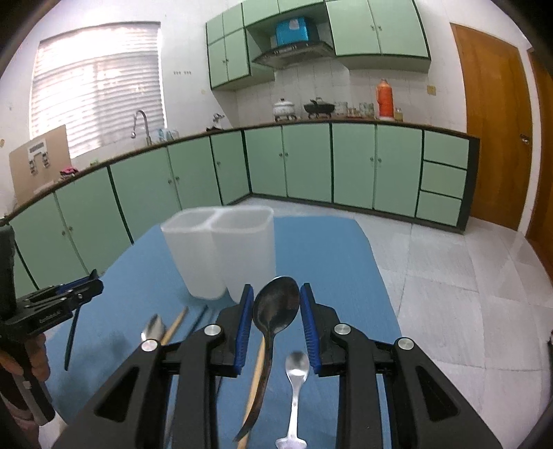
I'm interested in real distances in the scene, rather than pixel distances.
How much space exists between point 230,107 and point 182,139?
131.1cm

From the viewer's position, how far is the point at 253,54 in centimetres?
164.3

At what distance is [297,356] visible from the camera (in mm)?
206

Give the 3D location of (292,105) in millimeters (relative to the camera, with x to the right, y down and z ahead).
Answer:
(164, -1312, 1844)

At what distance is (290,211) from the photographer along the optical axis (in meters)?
1.898

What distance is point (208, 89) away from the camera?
203.0cm

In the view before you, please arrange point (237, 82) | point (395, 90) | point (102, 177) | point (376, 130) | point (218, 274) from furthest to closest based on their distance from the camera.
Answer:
1. point (237, 82)
2. point (395, 90)
3. point (376, 130)
4. point (102, 177)
5. point (218, 274)

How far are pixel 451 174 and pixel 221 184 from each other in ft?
6.489

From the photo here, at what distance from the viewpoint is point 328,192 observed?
70.80 inches

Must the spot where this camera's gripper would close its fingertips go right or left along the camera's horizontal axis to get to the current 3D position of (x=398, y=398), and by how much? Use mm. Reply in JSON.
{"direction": "right", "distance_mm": 37}

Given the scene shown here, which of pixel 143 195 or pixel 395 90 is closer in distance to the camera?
pixel 143 195

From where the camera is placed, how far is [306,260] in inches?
14.70

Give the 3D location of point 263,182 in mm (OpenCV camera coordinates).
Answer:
(-133, -553, 2169)

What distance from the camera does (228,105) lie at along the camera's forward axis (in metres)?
2.346

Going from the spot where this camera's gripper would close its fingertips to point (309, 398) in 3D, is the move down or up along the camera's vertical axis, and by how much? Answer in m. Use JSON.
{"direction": "down", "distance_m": 0.126}

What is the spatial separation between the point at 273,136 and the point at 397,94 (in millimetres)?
1307

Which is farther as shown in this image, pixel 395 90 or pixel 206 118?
pixel 206 118

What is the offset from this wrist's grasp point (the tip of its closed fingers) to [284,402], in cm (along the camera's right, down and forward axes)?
(0.7, 12.9, 3.3)

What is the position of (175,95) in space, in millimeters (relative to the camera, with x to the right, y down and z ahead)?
(-1078, -1500, 1725)

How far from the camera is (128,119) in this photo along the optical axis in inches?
55.43

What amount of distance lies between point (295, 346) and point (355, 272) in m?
0.164

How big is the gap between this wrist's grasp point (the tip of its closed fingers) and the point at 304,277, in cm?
21.2

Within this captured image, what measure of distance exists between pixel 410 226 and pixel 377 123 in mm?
833

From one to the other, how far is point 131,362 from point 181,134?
2401 mm

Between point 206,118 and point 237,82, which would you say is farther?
point 206,118

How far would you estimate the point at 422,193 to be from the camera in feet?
4.296

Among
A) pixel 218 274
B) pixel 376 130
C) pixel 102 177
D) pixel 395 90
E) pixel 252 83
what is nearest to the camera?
pixel 218 274
